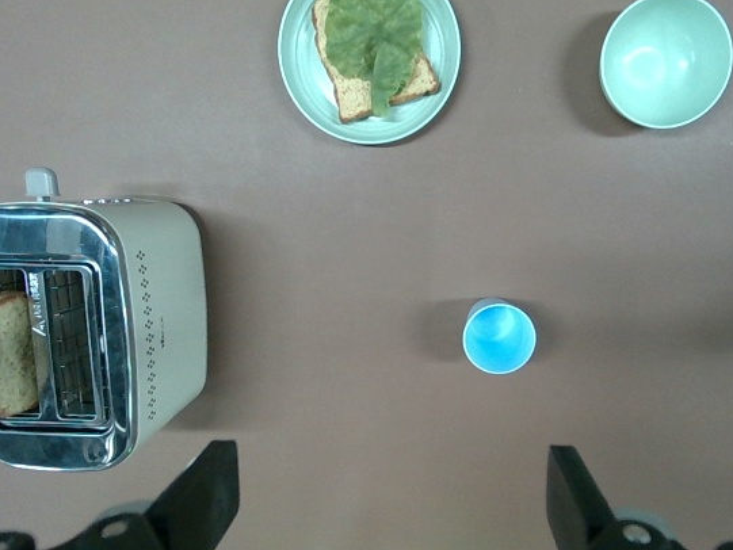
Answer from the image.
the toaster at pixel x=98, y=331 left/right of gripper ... left
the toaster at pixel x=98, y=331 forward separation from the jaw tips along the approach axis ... 29.9 cm
